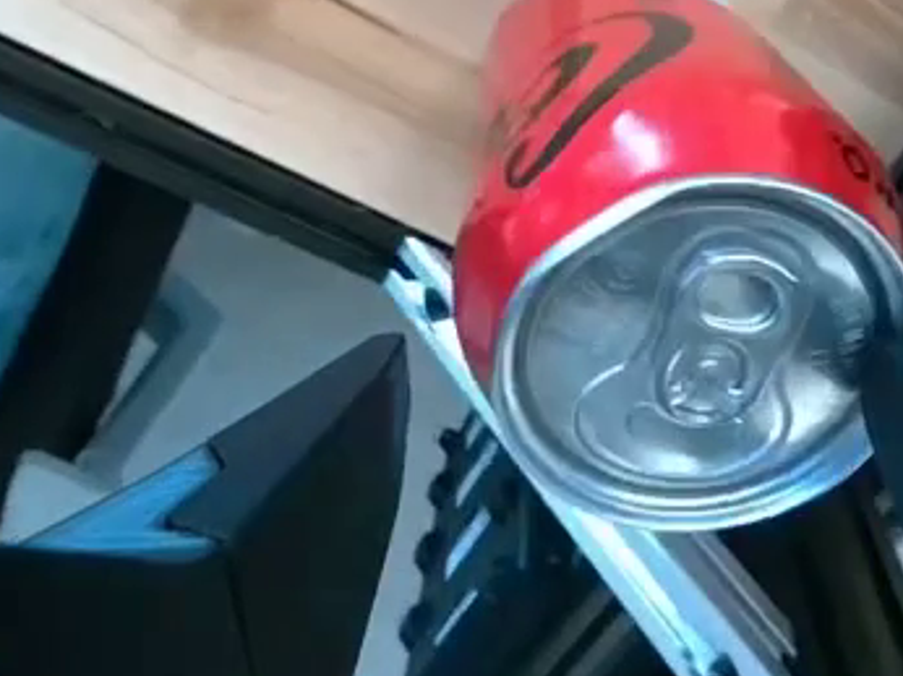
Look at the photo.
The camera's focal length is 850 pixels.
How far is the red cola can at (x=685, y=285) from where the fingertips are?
1.2 cm.
